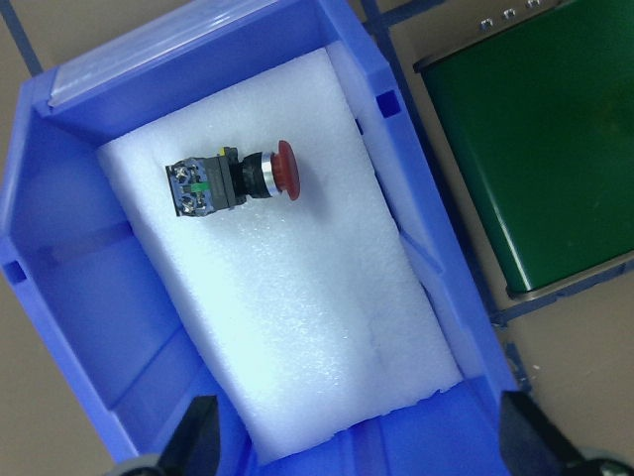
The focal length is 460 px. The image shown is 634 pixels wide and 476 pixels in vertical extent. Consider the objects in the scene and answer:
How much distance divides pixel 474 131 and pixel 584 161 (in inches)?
2.63

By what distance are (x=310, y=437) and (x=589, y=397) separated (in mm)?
229

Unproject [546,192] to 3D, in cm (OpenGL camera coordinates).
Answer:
(13.3, 2.8, -27.0)

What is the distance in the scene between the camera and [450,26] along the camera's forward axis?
0.322 meters

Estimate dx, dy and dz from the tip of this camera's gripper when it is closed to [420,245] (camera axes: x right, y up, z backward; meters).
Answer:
(0.039, 0.055, -0.073)

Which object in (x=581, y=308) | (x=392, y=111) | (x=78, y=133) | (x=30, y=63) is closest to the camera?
(x=392, y=111)

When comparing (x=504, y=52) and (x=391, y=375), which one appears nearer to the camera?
(x=504, y=52)

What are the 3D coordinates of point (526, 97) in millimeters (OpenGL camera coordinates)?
(118, 81, -262)

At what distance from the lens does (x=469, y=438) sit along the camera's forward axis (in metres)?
0.288

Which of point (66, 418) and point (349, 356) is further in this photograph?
point (66, 418)

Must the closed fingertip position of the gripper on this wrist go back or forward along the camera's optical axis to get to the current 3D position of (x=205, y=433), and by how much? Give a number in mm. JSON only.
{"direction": "back", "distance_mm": 29}

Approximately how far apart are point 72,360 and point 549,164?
28.0 cm

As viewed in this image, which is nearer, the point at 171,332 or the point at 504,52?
the point at 504,52

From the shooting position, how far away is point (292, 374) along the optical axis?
1.105ft

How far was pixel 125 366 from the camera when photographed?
10.28 inches

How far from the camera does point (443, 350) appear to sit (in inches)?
13.02

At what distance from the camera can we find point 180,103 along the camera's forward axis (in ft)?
0.995

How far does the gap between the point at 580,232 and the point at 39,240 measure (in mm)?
302

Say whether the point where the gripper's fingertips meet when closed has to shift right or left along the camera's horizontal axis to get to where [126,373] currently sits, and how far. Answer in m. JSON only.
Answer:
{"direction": "left", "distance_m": 0.121}

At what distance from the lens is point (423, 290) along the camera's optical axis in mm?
324

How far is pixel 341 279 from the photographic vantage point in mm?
324

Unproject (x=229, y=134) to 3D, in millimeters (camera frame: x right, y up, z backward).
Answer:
(-61, 71, -310)

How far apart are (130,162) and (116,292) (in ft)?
0.301

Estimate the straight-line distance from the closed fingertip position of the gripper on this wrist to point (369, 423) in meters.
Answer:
0.200

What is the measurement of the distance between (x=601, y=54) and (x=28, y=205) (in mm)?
323

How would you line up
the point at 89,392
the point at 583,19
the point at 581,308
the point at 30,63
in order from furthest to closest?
the point at 581,308 → the point at 30,63 → the point at 583,19 → the point at 89,392

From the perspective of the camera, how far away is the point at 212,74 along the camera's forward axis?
0.288 metres
